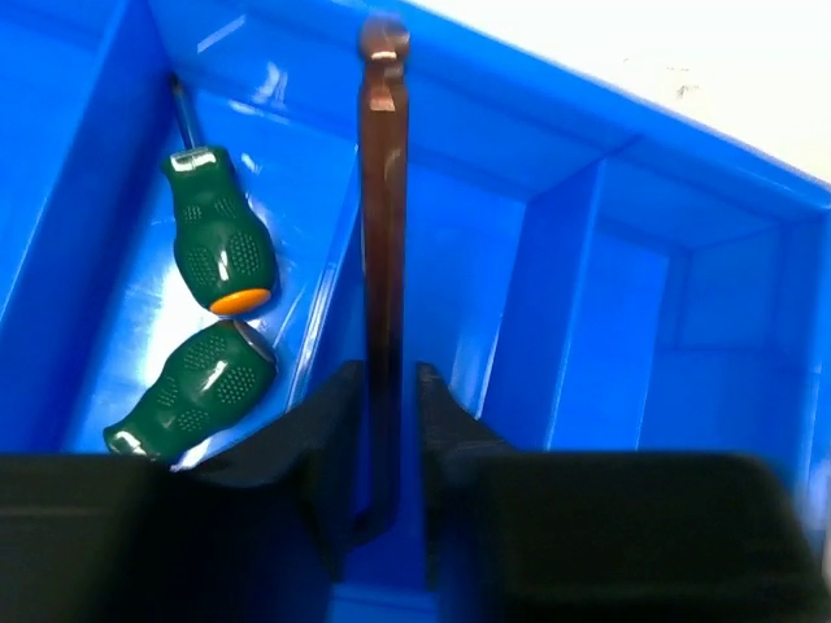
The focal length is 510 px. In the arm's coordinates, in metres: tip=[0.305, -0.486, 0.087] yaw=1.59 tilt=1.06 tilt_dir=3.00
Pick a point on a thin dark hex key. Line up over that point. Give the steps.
Thin dark hex key: at (384, 39)
Going straight down, the gripper lands at: (353, 380)
Gap right in the picture ~ -0.020 m, after correcting for the viewing angle (in raw pixels, the point is right of the landing spot)
Gap up in the picture ~ 0.043 m
Picture right, in the arm's axes = (cos(yaw), sin(yaw)) = (cos(1.59), sin(1.59)) = (-0.019, 1.000)
Picture up, in the arm's axes = (-sin(yaw), cos(yaw)) = (-1.000, -0.019)
Move = gap right * picture right + gap up * picture up = -0.020 * (-0.019, 1.000) + 0.043 * (-1.000, -0.019) = (-0.043, -0.021) m
Goal = tip + move = (0.305, -0.486) + (-0.043, -0.021) = (0.262, -0.507) m
Length of the move = sqrt((-0.043)**2 + (-0.021)**2) = 0.048 m
Lined up to begin with (within 0.02 m)? 0.048 >= 0.02, so no
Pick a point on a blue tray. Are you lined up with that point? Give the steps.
Blue tray: at (618, 286)
Going straight down, the gripper lands at: (353, 380)
Gap right in the picture ~ 0.129 m
Gap up in the picture ~ 0.047 m
Picture right, in the arm's axes = (cos(yaw), sin(yaw)) = (cos(1.59), sin(1.59)) = (-0.019, 1.000)
Picture up, in the arm's axes = (-sin(yaw), cos(yaw)) = (-1.000, -0.019)
Move = gap right * picture right + gap up * picture up = 0.129 * (-0.019, 1.000) + 0.047 * (-1.000, -0.019) = (-0.049, 0.128) m
Goal = tip + move = (0.305, -0.486) + (-0.049, 0.128) = (0.256, -0.358) m
Length of the move = sqrt((-0.049)**2 + 0.128**2) = 0.137 m
Lined up (within 0.02 m)? 0.137 >= 0.02, so no
